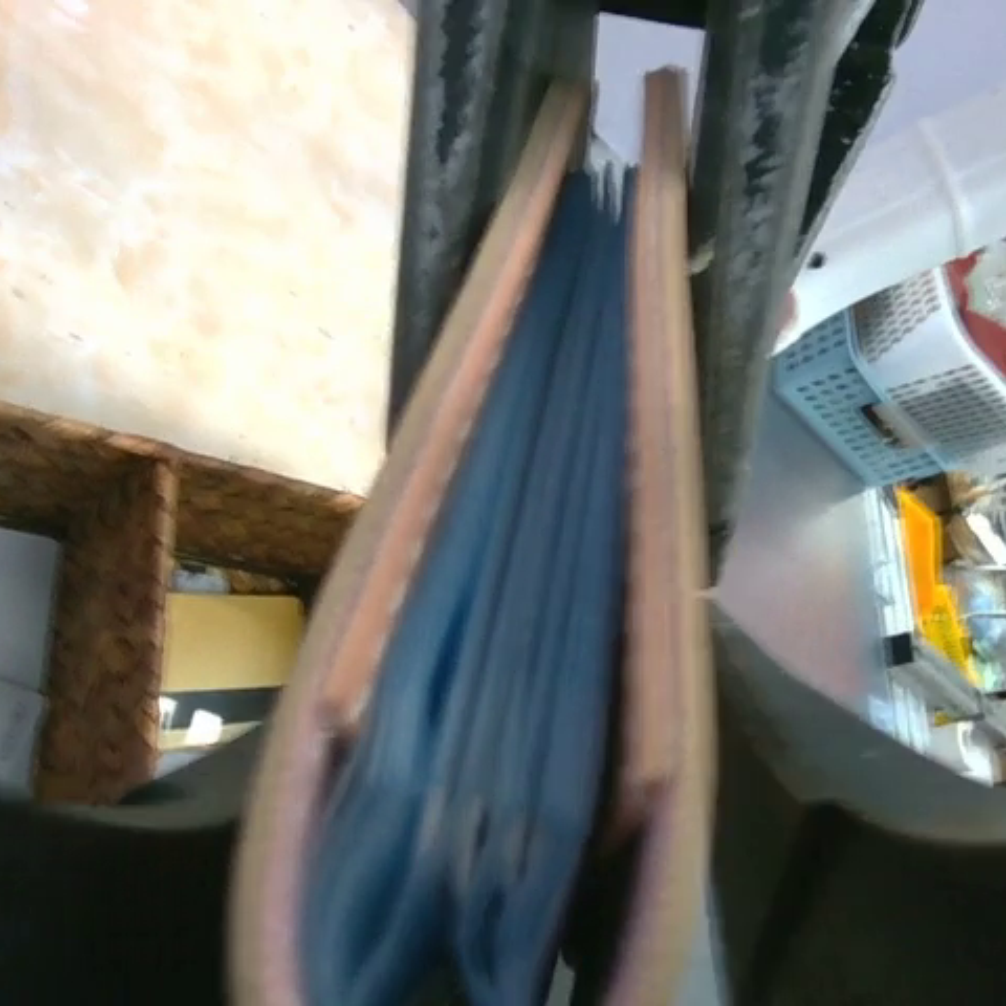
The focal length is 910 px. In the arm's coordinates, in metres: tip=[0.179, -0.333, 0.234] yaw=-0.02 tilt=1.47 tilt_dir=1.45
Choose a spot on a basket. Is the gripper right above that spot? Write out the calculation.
Basket: at (139, 501)
Where the gripper would land: (64, 828)
Gap right in the picture ≈ -0.026 m (measured in the arm's xy plane; from this camera angle, the point appears right of the landing spot)
Gap up in the picture ≈ 0.079 m
Picture right, in the arm's axes = (cos(yaw), sin(yaw)) = (cos(-0.02), sin(-0.02)) = (1.000, -0.020)
Picture up, in the arm's axes = (-sin(yaw), cos(yaw)) = (0.020, 1.000)
Move = gap right * picture right + gap up * picture up = -0.026 * (1.000, -0.020) + 0.079 * (0.020, 1.000) = (-0.024, 0.080) m
Target = tip + move = (0.179, -0.333) + (-0.024, 0.080) = (0.155, -0.253) m
Length of the move = sqrt((-0.024)^2 + 0.080^2) = 0.084 m
Lined up (within 0.02 m)? 0.084 >= 0.02, so no
